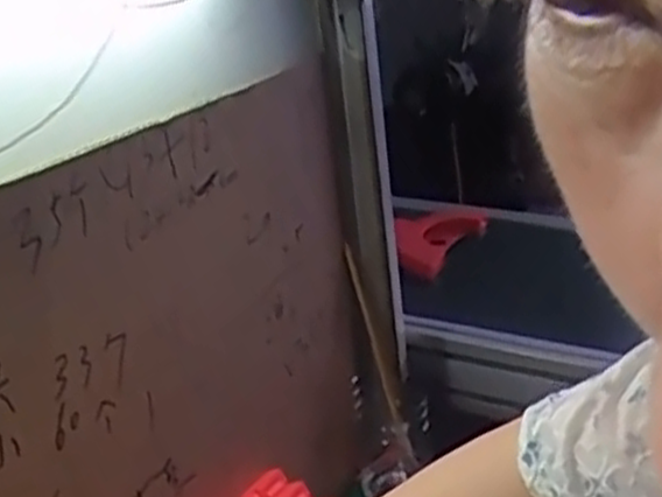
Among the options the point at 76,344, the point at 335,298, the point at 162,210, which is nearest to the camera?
the point at 76,344

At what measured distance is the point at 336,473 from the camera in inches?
29.60

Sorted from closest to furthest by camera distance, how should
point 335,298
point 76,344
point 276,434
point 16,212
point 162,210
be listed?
point 16,212, point 76,344, point 162,210, point 276,434, point 335,298

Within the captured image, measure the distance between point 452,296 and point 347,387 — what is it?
1.175 ft

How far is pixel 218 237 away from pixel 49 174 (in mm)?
164

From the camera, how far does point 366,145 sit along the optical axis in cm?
73.9

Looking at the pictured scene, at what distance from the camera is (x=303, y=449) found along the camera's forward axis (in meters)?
0.687

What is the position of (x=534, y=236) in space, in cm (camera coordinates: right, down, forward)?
(26.2, -1.6, 117.2)

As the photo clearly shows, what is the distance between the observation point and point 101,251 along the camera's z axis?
465 mm

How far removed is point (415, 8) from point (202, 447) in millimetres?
1102

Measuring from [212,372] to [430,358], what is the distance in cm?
37.2

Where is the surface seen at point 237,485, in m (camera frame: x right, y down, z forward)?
(-0.064, 0.162, 0.621)

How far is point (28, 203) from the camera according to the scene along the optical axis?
413mm

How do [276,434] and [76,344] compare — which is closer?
[76,344]

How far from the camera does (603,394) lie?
14.29 inches

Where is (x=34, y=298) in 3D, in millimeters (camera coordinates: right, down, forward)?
(-139, 23, 428)

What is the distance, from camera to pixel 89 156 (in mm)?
436

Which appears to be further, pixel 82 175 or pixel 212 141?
pixel 212 141

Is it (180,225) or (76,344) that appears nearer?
(76,344)

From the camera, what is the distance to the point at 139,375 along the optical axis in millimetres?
512

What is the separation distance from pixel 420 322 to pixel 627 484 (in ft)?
1.827

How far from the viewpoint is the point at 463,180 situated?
1646 mm

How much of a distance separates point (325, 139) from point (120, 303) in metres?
0.255
